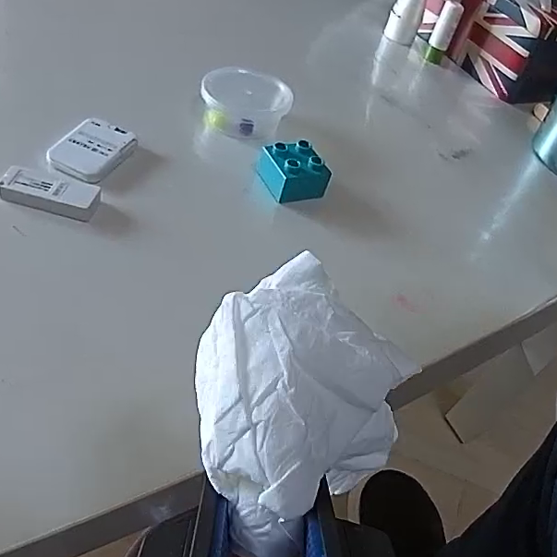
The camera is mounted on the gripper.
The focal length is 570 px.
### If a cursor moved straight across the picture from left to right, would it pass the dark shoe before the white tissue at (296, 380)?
No.

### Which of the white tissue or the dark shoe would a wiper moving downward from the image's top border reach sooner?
The white tissue.

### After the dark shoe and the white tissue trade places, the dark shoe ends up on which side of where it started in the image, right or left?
Left.

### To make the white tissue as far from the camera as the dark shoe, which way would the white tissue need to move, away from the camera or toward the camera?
Away from the camera.

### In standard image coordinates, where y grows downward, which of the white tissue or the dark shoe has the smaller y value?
The white tissue.

